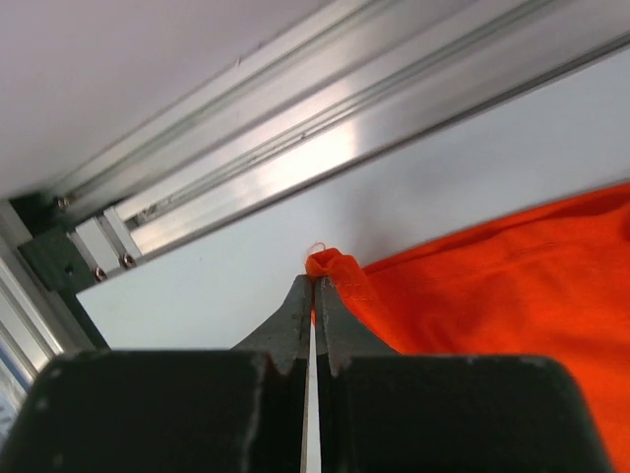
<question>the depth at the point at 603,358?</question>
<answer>16.7 centimeters.</answer>
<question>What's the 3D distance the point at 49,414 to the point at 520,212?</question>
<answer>17.4 centimeters.</answer>
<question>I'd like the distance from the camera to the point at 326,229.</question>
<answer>19.0 centimeters.</answer>
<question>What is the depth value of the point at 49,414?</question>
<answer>3.0 centimeters.</answer>
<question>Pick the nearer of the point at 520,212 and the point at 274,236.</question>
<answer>The point at 520,212.</answer>
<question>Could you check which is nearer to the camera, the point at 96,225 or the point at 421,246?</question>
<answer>The point at 421,246.</answer>
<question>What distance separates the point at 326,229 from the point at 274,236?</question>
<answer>2.9 centimeters.</answer>
